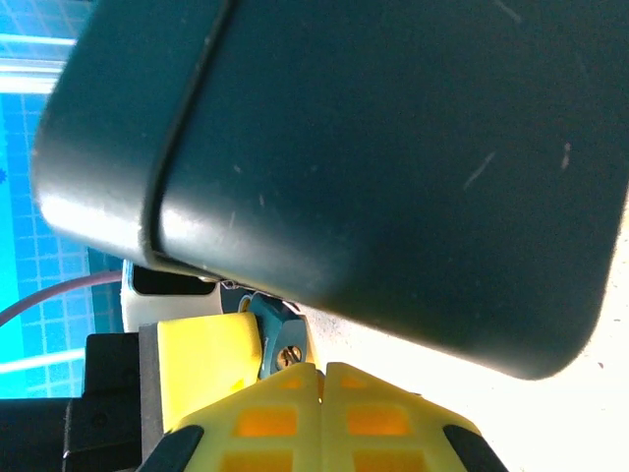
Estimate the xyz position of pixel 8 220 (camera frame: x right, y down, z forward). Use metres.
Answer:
(-0.533, -0.033, 0.659)

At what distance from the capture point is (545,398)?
0.526 ft

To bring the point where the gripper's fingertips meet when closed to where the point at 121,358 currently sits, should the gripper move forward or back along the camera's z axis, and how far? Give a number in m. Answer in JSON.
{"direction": "forward", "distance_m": 0.069}

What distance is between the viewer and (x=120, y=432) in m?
0.15

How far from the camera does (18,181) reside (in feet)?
2.20

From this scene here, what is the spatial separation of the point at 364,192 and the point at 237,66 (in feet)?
0.07

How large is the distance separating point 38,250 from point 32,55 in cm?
33.7

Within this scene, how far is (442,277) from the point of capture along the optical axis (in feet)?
0.16

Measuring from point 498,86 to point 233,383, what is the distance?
9.9cm

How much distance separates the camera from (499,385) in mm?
184

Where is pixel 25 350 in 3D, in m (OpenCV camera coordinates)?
(-0.492, 0.187, 0.643)

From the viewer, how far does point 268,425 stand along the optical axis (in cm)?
7.2

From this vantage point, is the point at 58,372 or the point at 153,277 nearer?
the point at 153,277

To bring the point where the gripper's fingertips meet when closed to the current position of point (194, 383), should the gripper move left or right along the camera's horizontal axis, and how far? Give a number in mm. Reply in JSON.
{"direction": "left", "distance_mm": 37}

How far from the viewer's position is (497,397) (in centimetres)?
18.7

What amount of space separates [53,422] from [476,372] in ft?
0.72

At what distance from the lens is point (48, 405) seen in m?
0.20

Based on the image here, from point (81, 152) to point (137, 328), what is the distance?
0.525 feet

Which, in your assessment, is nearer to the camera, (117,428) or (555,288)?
(555,288)

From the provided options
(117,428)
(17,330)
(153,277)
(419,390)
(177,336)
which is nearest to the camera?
(177,336)

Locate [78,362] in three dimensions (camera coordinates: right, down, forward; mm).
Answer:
(-417, 215, 668)

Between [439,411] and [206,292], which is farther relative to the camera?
[206,292]

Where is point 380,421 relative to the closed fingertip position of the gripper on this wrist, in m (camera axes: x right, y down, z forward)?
(0.011, -0.001, -0.022)

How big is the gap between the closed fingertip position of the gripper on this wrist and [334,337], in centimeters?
30.0

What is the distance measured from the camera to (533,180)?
0.161 feet

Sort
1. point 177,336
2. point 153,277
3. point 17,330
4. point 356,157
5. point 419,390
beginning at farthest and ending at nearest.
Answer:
point 17,330
point 419,390
point 153,277
point 177,336
point 356,157

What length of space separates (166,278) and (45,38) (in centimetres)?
66.9
